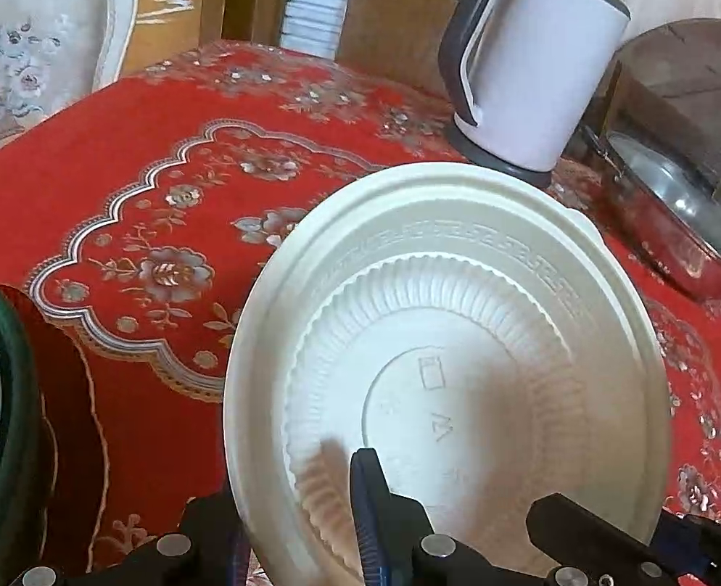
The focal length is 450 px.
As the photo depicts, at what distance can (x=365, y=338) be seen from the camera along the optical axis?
0.478 feet

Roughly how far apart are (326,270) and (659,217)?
17.39 inches

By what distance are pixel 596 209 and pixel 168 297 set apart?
494 millimetres

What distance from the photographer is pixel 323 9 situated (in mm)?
905

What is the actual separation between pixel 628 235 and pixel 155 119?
521 millimetres

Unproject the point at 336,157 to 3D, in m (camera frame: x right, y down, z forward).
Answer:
(-0.019, -0.121, 0.389)

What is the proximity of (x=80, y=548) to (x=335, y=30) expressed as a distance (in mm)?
1086

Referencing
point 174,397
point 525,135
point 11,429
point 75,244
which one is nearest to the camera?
point 11,429

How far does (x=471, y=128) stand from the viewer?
456 mm

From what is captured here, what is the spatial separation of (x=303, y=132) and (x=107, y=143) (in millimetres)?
182

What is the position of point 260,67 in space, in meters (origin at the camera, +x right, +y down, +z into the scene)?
(-0.121, -0.304, 0.532)

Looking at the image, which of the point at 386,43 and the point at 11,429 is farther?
the point at 386,43

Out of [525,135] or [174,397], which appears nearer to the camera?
[174,397]

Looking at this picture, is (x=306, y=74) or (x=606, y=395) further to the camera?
(x=306, y=74)

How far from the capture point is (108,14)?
541 mm

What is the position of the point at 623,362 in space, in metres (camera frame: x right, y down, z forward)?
(0.098, 0.022, 0.143)

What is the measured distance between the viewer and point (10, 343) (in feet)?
0.387

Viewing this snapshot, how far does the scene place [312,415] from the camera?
0.126m

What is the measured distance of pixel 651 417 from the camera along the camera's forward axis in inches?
5.16

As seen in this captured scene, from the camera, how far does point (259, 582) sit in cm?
15.0

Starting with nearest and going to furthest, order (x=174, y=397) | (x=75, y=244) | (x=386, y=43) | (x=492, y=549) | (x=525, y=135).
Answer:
(x=492, y=549)
(x=174, y=397)
(x=75, y=244)
(x=525, y=135)
(x=386, y=43)

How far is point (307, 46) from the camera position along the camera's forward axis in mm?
975

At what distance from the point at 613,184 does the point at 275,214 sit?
0.395 m
